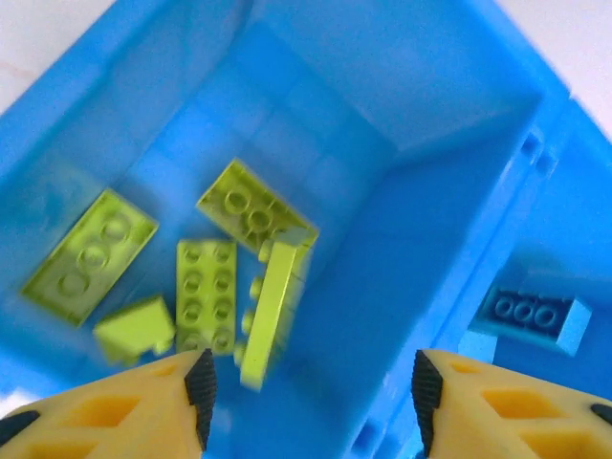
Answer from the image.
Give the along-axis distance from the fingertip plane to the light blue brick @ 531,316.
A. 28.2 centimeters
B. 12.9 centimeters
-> B
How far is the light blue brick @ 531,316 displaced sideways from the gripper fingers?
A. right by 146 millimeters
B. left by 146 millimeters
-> A
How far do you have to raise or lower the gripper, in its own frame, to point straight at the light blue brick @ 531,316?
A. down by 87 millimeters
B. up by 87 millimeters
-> A
